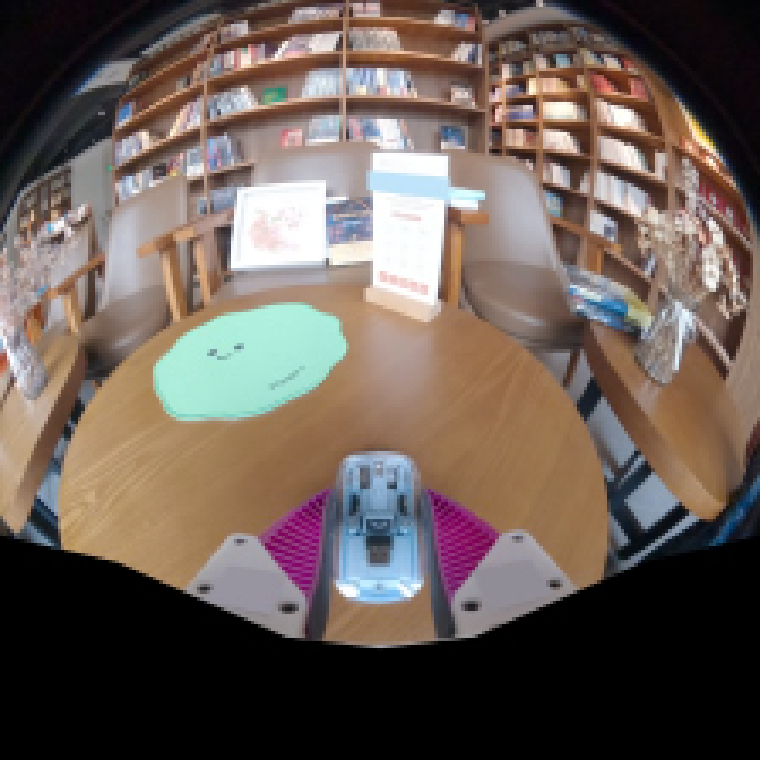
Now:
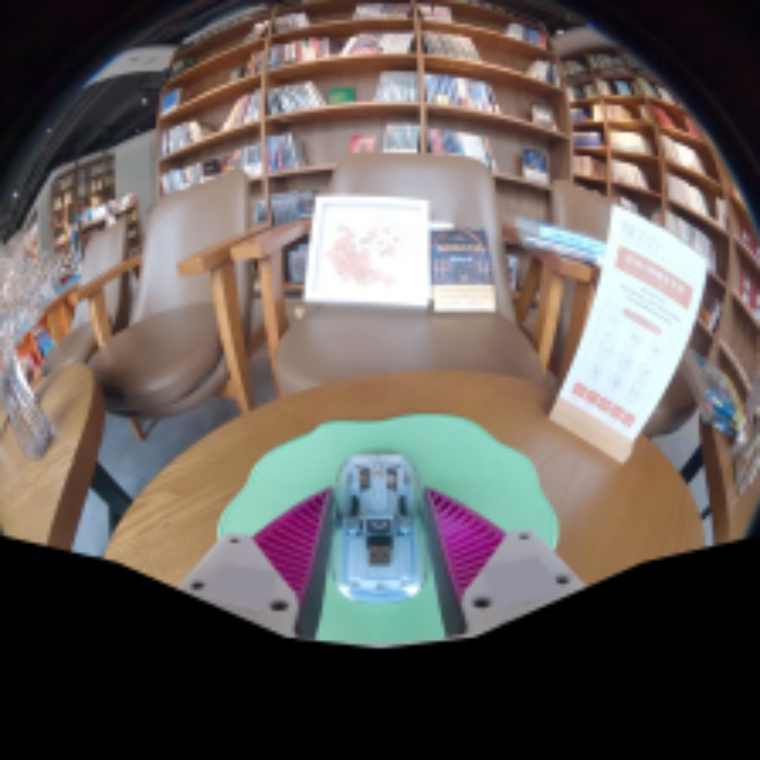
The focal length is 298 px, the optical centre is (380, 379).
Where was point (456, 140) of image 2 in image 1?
[374, 125]
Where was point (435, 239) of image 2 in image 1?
[330, 210]
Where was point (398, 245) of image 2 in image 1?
[301, 219]
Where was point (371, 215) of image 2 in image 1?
[280, 198]
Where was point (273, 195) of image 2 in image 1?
[212, 190]
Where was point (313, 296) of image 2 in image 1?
[237, 265]
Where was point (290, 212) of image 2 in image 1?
[227, 203]
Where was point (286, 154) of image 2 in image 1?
[223, 153]
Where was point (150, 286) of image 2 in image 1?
[113, 278]
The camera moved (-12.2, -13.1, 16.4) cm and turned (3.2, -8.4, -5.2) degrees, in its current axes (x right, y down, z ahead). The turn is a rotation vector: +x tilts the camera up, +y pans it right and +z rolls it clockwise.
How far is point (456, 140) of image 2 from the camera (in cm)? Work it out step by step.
In image 1: (374, 125)
Lens distortion: too large to triangulate
Depth ~ 116.5 cm
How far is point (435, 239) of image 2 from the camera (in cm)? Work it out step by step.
In image 1: (330, 210)
Lens distortion: too large to triangulate
Depth ~ 67.5 cm
